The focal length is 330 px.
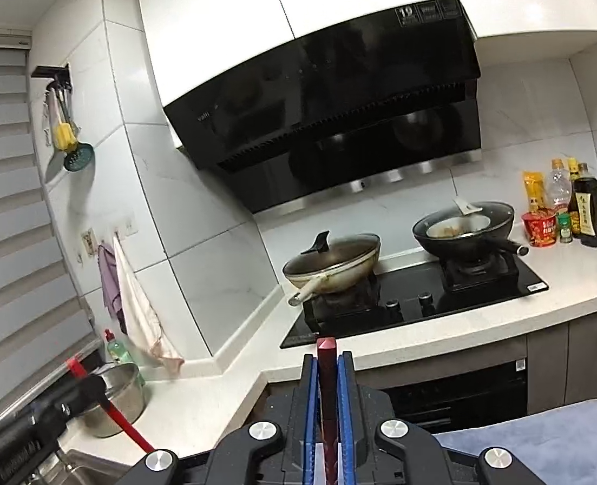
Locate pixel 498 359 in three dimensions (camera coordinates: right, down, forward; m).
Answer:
(0.480, 0.273, 0.665)

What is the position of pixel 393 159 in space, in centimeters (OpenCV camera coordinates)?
(32.1, -29.1, 110.0)

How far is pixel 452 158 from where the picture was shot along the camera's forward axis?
3.498ft

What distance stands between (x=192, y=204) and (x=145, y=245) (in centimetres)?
22.2

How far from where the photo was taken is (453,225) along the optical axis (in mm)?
958

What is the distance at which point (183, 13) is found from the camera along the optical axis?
2.836 ft

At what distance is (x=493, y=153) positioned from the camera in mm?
1068

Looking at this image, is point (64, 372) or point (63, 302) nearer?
point (64, 372)

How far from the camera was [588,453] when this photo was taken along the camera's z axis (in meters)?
0.265

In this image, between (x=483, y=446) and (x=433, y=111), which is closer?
(x=483, y=446)

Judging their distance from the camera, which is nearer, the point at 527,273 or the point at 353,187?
the point at 527,273

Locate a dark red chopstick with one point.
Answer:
(329,406)

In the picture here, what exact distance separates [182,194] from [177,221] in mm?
97

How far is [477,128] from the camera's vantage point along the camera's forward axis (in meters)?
0.963

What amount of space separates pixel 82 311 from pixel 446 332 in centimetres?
116.7

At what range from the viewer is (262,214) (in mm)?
1342

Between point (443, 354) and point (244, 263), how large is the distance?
2.531ft

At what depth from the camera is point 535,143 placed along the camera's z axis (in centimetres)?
100.4
